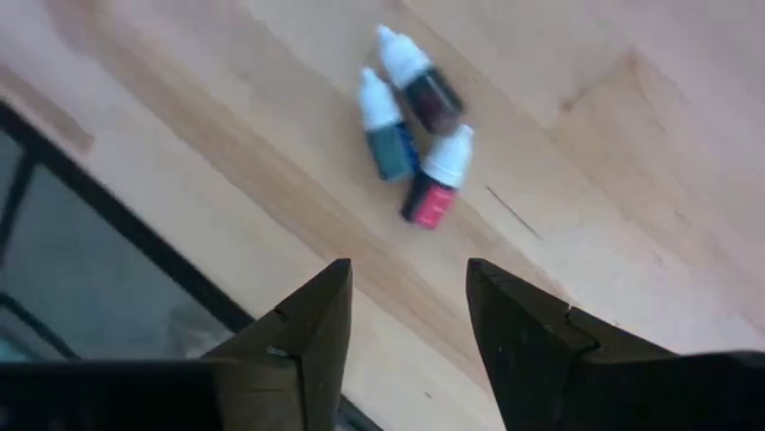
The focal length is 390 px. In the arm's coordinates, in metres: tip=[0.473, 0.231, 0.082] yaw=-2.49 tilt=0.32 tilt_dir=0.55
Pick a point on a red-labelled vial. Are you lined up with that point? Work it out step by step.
Red-labelled vial: at (439, 180)
Where the gripper would land: (453, 206)
Error right in the image ≈ -0.006 m
Error up in the image ≈ 0.012 m
Image right, in the arm's axes = (cos(yaw), sin(yaw)) = (cos(-2.49), sin(-2.49)) = (-0.795, -0.606)
Image up, in the arm's axes = (-sin(yaw), cos(yaw)) = (0.606, -0.795)
Move = error right · image right + error up · image up = -0.006 · (-0.795, -0.606) + 0.012 · (0.606, -0.795) = (0.012, -0.006) m
Goal = tip + move = (0.473, 0.231) + (0.012, -0.006) = (0.485, 0.225) m
Length of the move = √(0.012² + (-0.006)²) = 0.013 m
Lined up (within 0.02 m)? 0.013 < 0.02, so yes
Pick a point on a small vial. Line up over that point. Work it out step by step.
Small vial: at (432, 97)
Where the gripper would land: (453, 206)
Error right in the image ≈ -0.010 m
Error up in the image ≈ 0.046 m
Image right, in the arm's axes = (cos(yaw), sin(yaw)) = (cos(-2.49), sin(-2.49)) = (-0.795, -0.606)
Image up, in the arm's axes = (-sin(yaw), cos(yaw)) = (0.606, -0.795)
Move = error right · image right + error up · image up = -0.010 · (-0.795, -0.606) + 0.046 · (0.606, -0.795) = (0.036, -0.031) m
Goal = tip + move = (0.473, 0.231) + (0.036, -0.031) = (0.509, 0.200) m
Length of the move = √(0.036² + (-0.031)²) = 0.048 m
Lined up before moving (within 0.02 m)? 0.048 ≥ 0.02, so no
